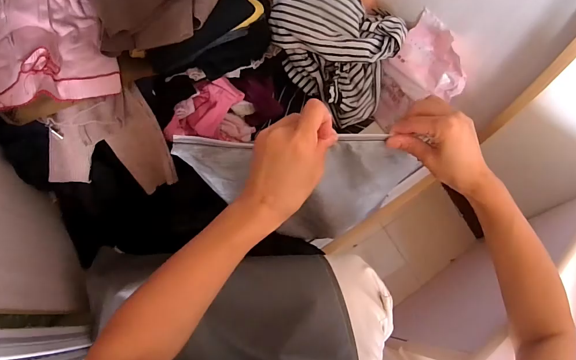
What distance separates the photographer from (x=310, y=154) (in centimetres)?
30.4

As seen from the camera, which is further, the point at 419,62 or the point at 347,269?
the point at 419,62

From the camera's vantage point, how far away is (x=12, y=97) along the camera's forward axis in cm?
36.9

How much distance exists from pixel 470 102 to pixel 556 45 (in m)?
0.224

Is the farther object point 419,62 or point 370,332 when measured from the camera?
point 419,62

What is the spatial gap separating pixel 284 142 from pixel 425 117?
0.155 meters

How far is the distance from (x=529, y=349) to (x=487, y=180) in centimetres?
18.0

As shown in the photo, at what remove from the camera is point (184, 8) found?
412 mm

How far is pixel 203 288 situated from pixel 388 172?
25.8 centimetres

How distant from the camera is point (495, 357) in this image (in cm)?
29.6

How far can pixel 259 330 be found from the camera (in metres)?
0.383

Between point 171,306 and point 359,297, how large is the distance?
0.207 m

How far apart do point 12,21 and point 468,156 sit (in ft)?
1.981

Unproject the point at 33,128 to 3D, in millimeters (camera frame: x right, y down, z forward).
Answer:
(-416, -74, 474)

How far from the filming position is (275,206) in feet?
1.040

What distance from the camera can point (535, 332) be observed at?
26.0 centimetres

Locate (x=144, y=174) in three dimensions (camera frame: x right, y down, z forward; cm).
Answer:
(-23.8, -0.6, 56.3)

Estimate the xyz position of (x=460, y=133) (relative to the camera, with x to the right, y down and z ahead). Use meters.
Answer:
(0.169, -0.042, 0.321)

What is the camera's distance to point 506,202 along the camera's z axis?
0.310 metres

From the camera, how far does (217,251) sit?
0.964 feet
